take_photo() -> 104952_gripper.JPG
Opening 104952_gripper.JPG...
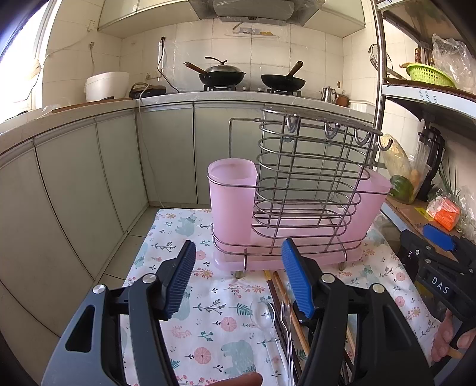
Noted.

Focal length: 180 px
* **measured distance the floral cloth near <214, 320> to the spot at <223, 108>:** 96.7 centimeters
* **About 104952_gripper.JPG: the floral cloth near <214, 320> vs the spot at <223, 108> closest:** the floral cloth near <214, 320>
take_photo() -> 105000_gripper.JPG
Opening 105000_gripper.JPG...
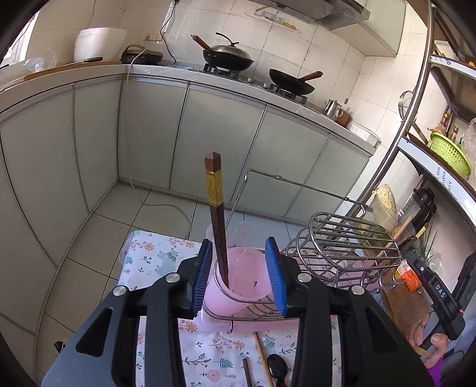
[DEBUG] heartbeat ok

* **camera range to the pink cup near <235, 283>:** 16.7 centimeters
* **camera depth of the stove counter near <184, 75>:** 69.8 centimeters
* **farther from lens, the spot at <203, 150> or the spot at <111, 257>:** the spot at <203, 150>
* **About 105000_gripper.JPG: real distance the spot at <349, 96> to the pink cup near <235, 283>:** 172.1 centimeters
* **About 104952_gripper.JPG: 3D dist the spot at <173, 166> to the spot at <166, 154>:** 8.4 centimeters
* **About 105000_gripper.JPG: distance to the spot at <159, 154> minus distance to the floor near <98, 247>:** 26.6 centimeters
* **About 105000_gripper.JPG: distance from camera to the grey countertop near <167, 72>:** 67.8 centimeters
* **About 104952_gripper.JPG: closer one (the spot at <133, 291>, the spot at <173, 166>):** the spot at <133, 291>
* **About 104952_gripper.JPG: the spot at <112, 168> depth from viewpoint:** 78.1 centimeters
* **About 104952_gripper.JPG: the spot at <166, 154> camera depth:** 105.5 centimeters
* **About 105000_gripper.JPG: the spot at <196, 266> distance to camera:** 8.7 centimeters
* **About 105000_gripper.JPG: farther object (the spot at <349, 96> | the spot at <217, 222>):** the spot at <349, 96>
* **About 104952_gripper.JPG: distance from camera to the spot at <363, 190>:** 22.4 centimeters
